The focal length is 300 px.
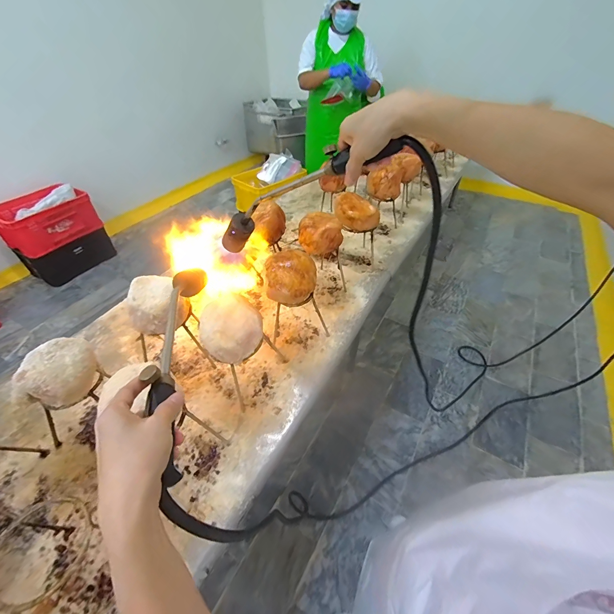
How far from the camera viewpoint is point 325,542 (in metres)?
1.12

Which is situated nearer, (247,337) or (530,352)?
(247,337)

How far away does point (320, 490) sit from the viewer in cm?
124.1

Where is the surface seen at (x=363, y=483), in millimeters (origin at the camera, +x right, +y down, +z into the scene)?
(238, 740, 1256)

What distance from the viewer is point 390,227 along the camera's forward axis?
124.6 centimetres

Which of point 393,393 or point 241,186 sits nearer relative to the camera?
point 393,393

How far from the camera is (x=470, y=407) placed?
1565 mm

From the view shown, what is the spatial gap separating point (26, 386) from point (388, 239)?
3.651 ft

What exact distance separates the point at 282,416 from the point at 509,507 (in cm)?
47.1

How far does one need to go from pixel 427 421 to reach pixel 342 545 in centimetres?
66.9

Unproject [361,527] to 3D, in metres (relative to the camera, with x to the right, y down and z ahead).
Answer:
(0.208, 0.841, 1.145)

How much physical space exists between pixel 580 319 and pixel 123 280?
3.22 meters

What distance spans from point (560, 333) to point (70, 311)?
3.26 m

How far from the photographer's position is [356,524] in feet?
3.78

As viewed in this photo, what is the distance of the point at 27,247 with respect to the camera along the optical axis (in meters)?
2.13

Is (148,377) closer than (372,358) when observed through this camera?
Yes

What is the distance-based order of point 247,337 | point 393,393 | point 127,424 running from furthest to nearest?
point 393,393 → point 247,337 → point 127,424

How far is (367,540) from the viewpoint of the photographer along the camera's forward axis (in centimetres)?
111.3

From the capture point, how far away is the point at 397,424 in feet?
4.74

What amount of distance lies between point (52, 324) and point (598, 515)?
2.69m

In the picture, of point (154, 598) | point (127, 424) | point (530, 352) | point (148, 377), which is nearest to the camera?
point (154, 598)

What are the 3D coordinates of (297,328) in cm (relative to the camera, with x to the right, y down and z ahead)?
(-2.7, 6.0, 83.1)

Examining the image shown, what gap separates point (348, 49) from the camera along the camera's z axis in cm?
215.9
